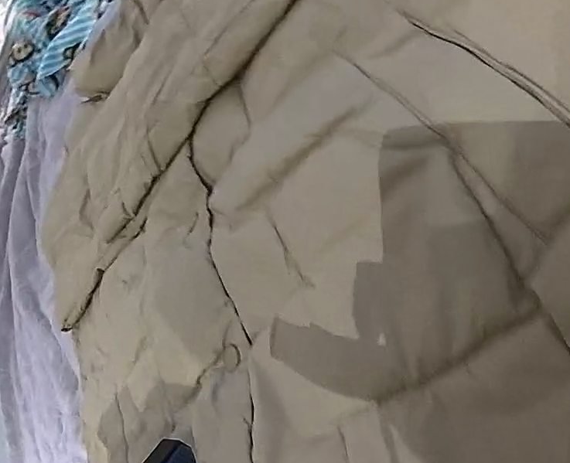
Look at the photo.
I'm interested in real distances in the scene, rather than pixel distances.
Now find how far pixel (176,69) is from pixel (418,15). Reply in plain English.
The distance is about 18.4 cm.
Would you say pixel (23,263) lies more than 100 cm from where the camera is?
no
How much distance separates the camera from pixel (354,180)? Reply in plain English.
It's roughly 20.7 cm from the lens.
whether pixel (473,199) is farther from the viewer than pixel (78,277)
no
